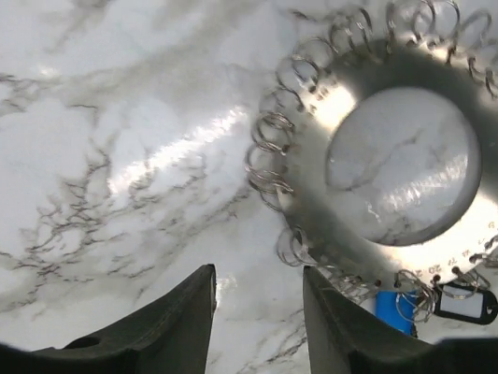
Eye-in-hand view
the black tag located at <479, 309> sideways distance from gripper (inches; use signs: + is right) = 5
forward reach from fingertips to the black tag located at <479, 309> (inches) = 1
